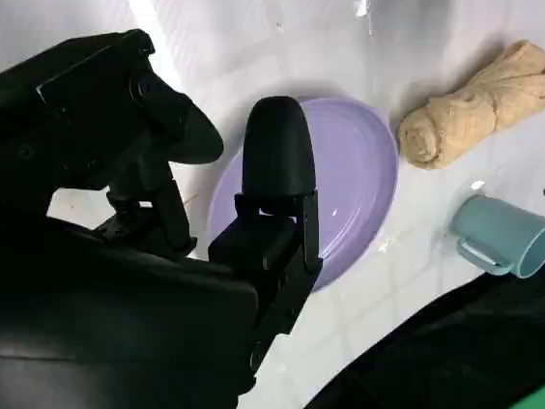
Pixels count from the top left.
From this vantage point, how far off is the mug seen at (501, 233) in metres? 0.478
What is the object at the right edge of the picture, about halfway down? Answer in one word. Mug
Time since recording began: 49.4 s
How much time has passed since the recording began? 49.4 seconds have passed since the recording began.
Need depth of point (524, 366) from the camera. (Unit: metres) 0.817
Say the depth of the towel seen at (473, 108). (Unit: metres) 0.352
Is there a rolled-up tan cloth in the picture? Yes, a rolled-up tan cloth is lying at the upper right.
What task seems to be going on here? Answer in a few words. Picking up or placing a plate
